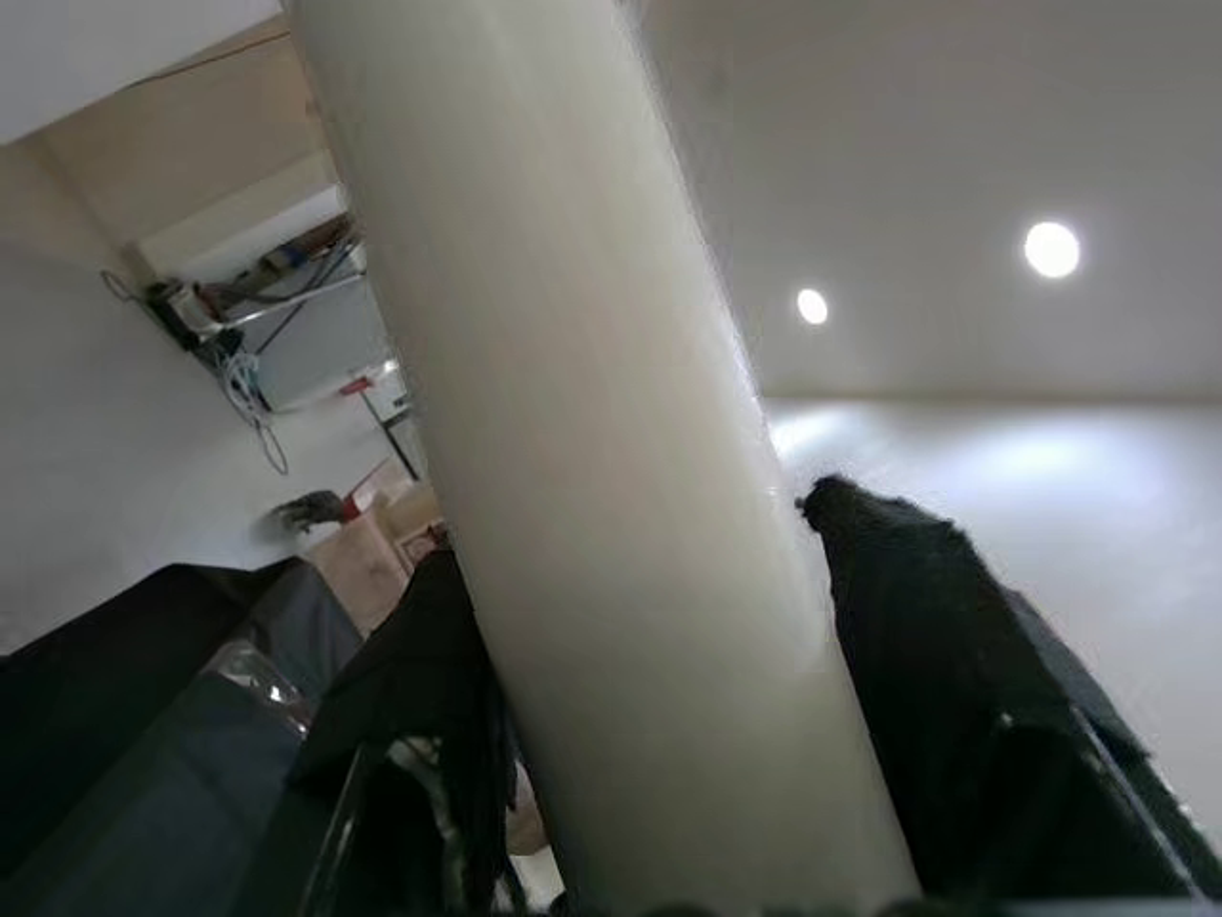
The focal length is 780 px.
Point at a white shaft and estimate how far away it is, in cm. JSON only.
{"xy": [652, 610], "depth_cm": 6.2}
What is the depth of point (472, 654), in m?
0.068
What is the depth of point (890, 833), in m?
0.066
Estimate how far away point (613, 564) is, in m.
0.062
